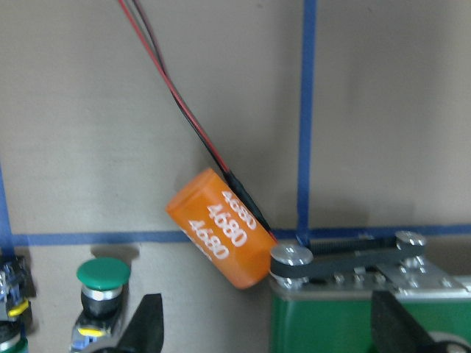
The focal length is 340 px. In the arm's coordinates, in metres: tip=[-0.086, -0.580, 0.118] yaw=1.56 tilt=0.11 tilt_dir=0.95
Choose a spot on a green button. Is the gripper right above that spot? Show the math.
Green button: at (101, 273)
Spot straight below the gripper: (246, 241)
Offset right in the picture ≈ -0.107 m
Offset up in the picture ≈ -0.027 m
Picture right, in the arm's axes = (cos(yaw), sin(yaw)) = (cos(1.56), sin(1.56)) = (0.011, 1.000)
Picture up, in the arm's axes = (-sin(yaw), cos(yaw)) = (-1.000, 0.011)
Move = offset right × picture right + offset up × picture up = -0.107 × (0.011, 1.000) + (-0.027) × (-1.000, 0.011) = (0.026, -0.107) m
New position = tip + move = (-0.086, -0.580) + (0.026, -0.107) = (-0.060, -0.687) m
Distance to move = √(0.026² + (-0.107)²) = 0.110 m
Lined up (within 0.02 m)? 0.110 ≥ 0.02, so no
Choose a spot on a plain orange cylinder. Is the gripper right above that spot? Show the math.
Plain orange cylinder: at (207, 209)
Spot straight below the gripper: (246, 241)
Offset right in the picture ≈ -0.026 m
Offset up in the picture ≈ 0.024 m
Picture right, in the arm's axes = (cos(yaw), sin(yaw)) = (cos(1.56), sin(1.56)) = (0.011, 1.000)
Picture up, in the arm's axes = (-sin(yaw), cos(yaw)) = (-1.000, 0.011)
Move = offset right × picture right + offset up × picture up = -0.026 × (0.011, 1.000) + 0.024 × (-1.000, 0.011) = (-0.024, -0.026) m
New position = tip + move = (-0.086, -0.580) + (-0.024, -0.026) = (-0.110, -0.606) m
Distance to move = √((-0.024)² + (-0.026)²) = 0.035 m
Lined up (within 0.02 m)? 0.035 ≥ 0.02, so no
